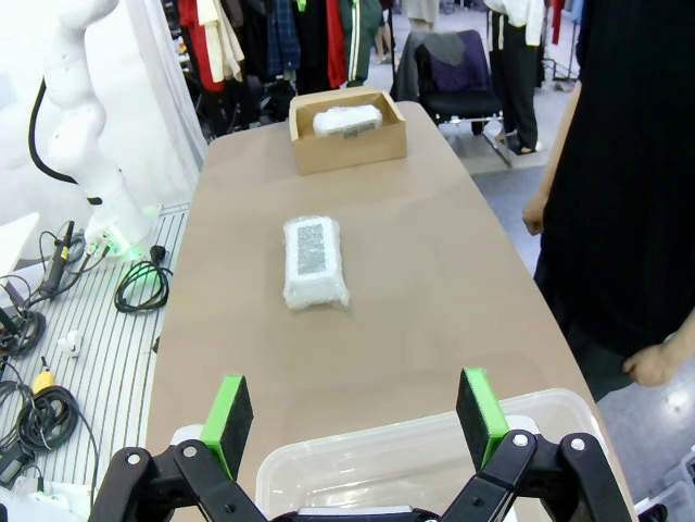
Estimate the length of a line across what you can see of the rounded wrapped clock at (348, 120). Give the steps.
Actual span ~ 15.6 cm
Endpoints: (312, 123), (382, 118)
Span in pixels = sqrt((382 - 312)**2 + (123 - 118)**2) = 70 px
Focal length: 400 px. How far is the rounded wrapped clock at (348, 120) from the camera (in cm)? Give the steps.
Distance from the camera = focal length * actual span / span in pixels = 400 * 15.6 / 70 = 89.1 cm
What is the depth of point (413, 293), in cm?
58.5
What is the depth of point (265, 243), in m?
0.705
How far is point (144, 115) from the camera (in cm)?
167.0
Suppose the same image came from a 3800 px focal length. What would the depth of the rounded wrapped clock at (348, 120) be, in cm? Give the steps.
Distance from the camera = focal length * actual span / span in pixels = 3800 * 15.6 / 70 = 846.9 cm
